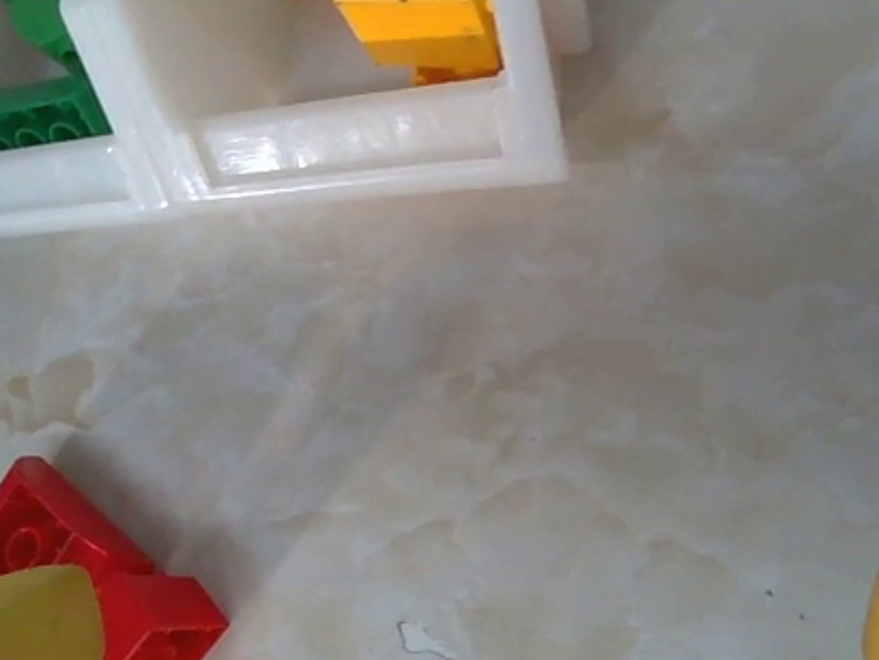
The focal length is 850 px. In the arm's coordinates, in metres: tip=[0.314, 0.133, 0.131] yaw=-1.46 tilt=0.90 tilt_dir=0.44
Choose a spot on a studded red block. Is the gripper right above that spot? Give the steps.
Studded red block: pixel (162, 622)
Spot straight below the gripper: (678, 618)
Error right in the image ≈ -0.127 m
Error up in the image ≈ -0.001 m
Image right, in the arm's axes = (cos(yaw), sin(yaw)) = (cos(-1.46), sin(-1.46)) = (0.111, -0.994)
Image up, in the arm's axes = (-sin(yaw), cos(yaw)) = (0.994, 0.111)
Move = error right × image right + error up × image up = -0.127 × (0.111, -0.994) + (-0.001) × (0.994, 0.111) = (-0.015, 0.126) m
New position = tip + move = (0.314, 0.133) + (-0.015, 0.126) = (0.299, 0.259) m
Distance to move = √((-0.015)² + 0.126²) = 0.127 m
Lined up (within 0.02 m)? 0.127 ≥ 0.02, so no
